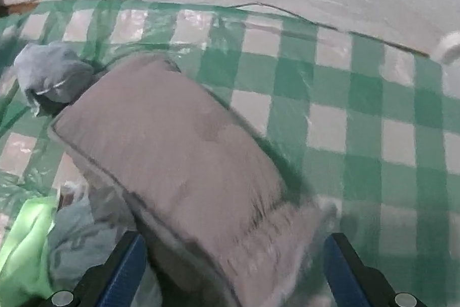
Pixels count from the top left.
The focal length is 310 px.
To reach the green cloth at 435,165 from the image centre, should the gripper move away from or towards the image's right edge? Towards
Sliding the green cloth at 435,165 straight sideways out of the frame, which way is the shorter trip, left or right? Right
